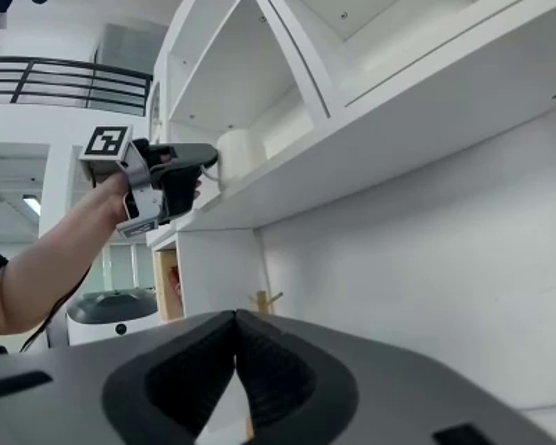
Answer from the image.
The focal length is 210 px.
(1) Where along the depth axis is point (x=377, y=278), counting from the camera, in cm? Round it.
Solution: Looks like 38 cm.
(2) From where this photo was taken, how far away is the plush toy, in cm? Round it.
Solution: I don't see any plush toy in this image.
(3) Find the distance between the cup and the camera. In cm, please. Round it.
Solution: About 30 cm.
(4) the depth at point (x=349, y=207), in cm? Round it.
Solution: I'd estimate 42 cm.
